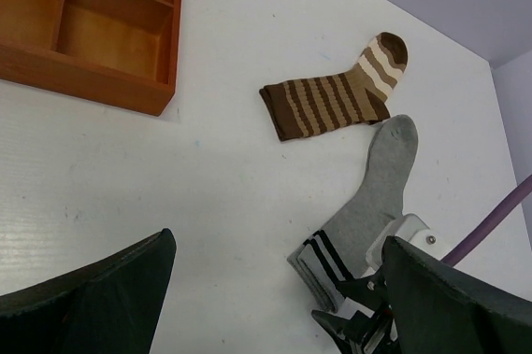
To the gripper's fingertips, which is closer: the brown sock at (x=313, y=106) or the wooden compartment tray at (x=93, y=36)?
the wooden compartment tray

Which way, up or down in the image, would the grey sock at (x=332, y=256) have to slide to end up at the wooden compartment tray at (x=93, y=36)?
up

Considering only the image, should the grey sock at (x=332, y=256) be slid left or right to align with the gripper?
left

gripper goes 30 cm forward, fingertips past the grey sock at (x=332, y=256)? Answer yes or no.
yes

